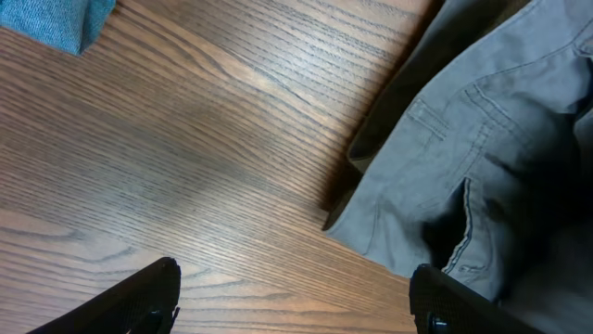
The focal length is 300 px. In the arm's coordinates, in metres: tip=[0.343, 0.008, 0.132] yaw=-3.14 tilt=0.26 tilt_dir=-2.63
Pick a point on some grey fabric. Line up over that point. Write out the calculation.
Grey fabric: pixel (476, 162)
Spot straight below the gripper: (253, 152)
Error right in the picture ≈ 0.177 m
Error up in the picture ≈ -0.009 m
Picture right, in the arm's axes = (cos(yaw), sin(yaw)) = (cos(-3.14), sin(-3.14)) = (-1.000, -0.002)
Picture up, in the arm's axes = (-sin(yaw), cos(yaw)) = (0.002, -1.000)
Move = error right × picture right + error up × picture up = 0.177 × (-1.000, -0.002) + (-0.009) × (0.002, -1.000) = (-0.177, 0.009) m
Goal = tip + move = (0.343, 0.008) + (-0.177, 0.009) = (0.166, 0.017) m
Distance to move = √((-0.177)² + 0.009²) = 0.177 m
Lined up before the move (within 0.02 m)? 0.177 ≥ 0.02, so no
